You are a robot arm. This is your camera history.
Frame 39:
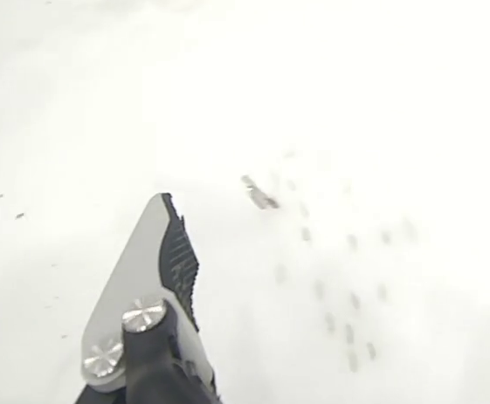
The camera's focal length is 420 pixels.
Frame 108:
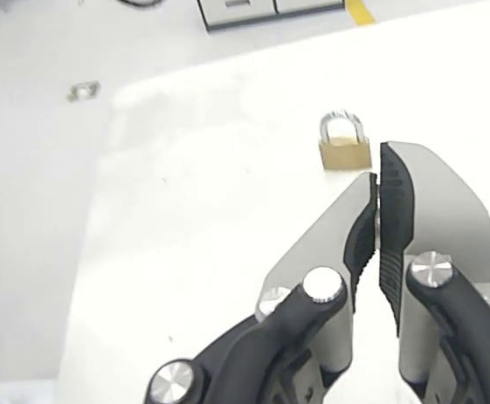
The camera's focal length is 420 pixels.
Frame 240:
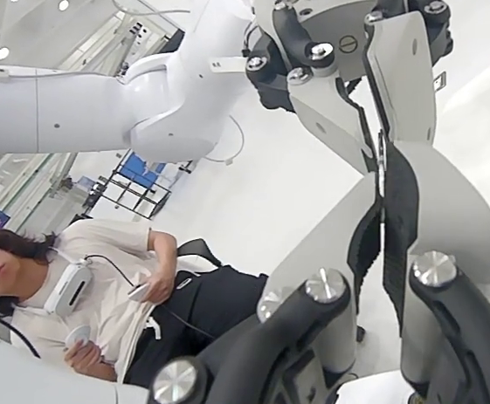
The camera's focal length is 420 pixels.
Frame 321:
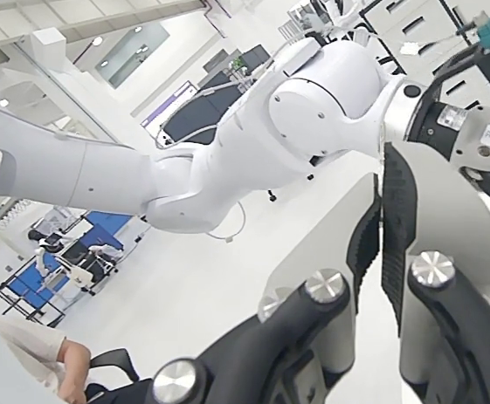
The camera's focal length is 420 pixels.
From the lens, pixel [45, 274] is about 499.9 cm away.
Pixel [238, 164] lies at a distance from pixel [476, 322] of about 41.6 cm.
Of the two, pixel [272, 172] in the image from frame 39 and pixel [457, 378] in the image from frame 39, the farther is pixel [272, 172] in the image from frame 39.
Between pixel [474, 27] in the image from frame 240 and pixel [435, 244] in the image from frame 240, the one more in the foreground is pixel [435, 244] in the image from frame 240.
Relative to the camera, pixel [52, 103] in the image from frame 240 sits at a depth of 44.7 cm.
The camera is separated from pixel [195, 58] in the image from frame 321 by 582.4 cm.
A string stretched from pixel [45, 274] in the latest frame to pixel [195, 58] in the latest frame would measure 312.3 cm.
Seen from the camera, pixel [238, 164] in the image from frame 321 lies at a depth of 47.7 cm.
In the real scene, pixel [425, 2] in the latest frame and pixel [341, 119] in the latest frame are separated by 189.6 cm, point to point.
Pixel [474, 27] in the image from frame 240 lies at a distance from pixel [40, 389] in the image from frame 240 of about 219.5 cm.
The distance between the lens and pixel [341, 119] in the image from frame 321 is 35.5 cm.
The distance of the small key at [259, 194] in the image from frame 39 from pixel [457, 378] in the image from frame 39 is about 13.2 cm.
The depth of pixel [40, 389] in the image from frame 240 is 37.6 cm.
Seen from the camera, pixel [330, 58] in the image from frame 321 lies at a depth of 36.5 cm.
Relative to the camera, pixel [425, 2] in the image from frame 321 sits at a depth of 183.4 cm.
